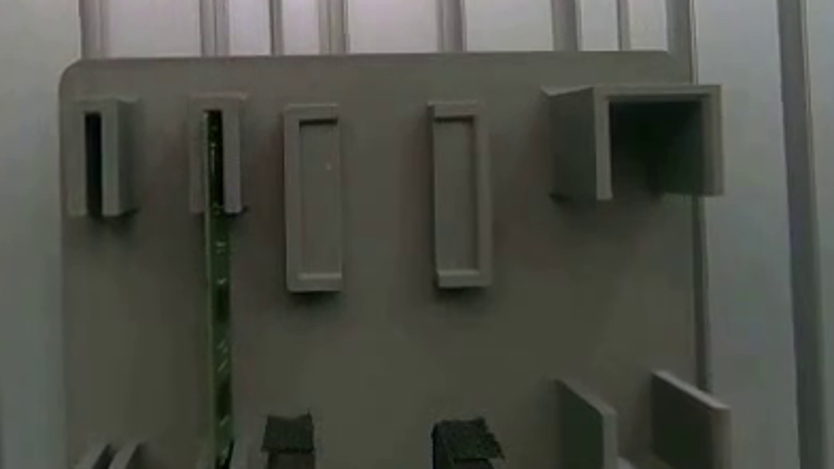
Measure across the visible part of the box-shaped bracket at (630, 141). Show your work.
Real span ≈ 4.9 cm
Edge pixels: (553, 146), (720, 136)
Apparent span = √((720 − 553)² + (146 − 136)²) = 167 px
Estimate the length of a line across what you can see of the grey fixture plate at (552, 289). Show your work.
Real span ≈ 20.6 cm
Edge pixels: (66, 339), (695, 339)
Apparent span = 695 − 66 = 629 px
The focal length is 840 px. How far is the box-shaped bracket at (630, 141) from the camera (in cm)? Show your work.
Distance = focal length × real span ÷ apparent span = 840 × 4.9 ÷ 167 = 24.6 cm
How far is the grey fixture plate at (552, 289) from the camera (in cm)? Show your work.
Distance = focal length × real span ÷ apparent span = 840 × 20.6 ÷ 629 = 27.5 cm
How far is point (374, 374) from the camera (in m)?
0.273
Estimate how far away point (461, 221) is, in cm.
26.7
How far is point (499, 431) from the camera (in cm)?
27.4
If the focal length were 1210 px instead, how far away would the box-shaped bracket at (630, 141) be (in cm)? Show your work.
Distance = focal length × real span ÷ apparent span = 1210 × 4.9 ÷ 167 = 35.5 cm
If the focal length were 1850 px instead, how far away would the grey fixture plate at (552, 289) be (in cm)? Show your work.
Distance = focal length × real span ÷ apparent span = 1850 × 20.6 ÷ 629 = 60.6 cm
